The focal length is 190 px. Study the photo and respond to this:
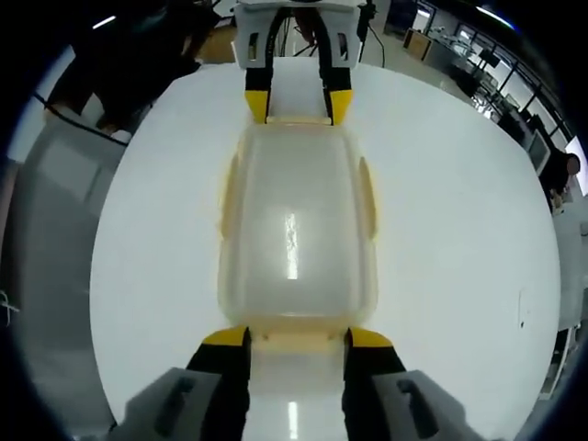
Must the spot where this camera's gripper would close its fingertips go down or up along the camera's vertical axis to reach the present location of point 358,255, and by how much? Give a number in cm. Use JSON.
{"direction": "up", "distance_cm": 4.0}

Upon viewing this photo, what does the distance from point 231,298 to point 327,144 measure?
14.5 cm

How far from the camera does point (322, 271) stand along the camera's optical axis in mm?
123

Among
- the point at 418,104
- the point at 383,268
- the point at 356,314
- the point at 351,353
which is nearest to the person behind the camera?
the point at 351,353

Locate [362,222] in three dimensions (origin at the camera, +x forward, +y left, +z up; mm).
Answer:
(135, -48, 8)

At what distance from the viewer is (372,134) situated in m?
0.181

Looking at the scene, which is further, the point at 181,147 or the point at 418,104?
the point at 418,104

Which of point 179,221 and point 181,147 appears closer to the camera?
point 179,221

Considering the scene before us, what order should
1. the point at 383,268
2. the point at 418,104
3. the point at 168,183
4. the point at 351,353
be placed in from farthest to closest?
the point at 418,104 → the point at 168,183 → the point at 383,268 → the point at 351,353

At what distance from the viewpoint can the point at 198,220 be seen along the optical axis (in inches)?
5.79

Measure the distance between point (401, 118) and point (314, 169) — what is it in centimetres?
17.1

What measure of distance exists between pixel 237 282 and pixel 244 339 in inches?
1.66

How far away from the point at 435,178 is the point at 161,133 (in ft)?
1.120

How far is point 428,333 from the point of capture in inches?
4.72

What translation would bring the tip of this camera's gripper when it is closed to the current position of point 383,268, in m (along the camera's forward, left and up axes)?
(0.009, -0.056, 0.028)

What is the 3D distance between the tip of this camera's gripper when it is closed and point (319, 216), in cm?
6.8

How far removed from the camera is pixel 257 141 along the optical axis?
0.155 m

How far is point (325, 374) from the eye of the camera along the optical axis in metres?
0.112

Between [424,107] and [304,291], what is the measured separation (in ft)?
1.117

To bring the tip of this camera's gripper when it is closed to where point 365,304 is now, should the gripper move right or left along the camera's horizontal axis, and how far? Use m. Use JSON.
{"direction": "right", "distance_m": 0.036}

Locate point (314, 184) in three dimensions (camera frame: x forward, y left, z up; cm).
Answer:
(14.2, -1.4, 3.8)

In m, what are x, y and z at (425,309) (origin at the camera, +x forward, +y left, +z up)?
(0.127, -0.109, -0.063)

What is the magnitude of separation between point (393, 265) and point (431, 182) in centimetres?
10.8

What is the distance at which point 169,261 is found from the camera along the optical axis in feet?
0.446

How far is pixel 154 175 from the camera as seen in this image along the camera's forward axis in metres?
0.163

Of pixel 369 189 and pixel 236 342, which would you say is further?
pixel 369 189

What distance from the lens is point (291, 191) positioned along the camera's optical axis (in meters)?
0.140
